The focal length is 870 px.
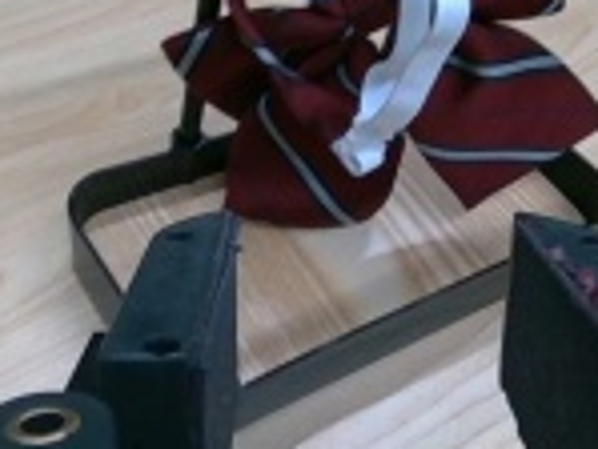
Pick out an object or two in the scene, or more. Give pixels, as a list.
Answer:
- bow tie (499, 90)

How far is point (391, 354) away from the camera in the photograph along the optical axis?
314 mm

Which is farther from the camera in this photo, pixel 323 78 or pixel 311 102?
pixel 323 78

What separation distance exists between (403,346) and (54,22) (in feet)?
0.73

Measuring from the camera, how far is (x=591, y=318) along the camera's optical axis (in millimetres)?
81

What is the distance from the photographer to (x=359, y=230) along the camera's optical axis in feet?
1.11

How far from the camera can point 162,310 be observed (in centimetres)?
8.1

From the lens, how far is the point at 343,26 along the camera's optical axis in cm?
27.7

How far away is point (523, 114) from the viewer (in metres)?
0.31

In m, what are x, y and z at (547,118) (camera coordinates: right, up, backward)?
(0.088, 0.038, -0.312)

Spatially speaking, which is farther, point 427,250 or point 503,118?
point 427,250

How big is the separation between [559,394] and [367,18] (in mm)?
203

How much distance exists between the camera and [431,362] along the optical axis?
315 mm

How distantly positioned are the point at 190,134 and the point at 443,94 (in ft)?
0.30

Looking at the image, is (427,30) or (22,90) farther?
(22,90)

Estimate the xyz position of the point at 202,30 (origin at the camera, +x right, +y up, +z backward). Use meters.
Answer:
(-0.030, 0.061, -0.275)

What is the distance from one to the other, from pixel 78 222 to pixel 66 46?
0.429ft

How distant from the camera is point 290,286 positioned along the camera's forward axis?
0.31 m
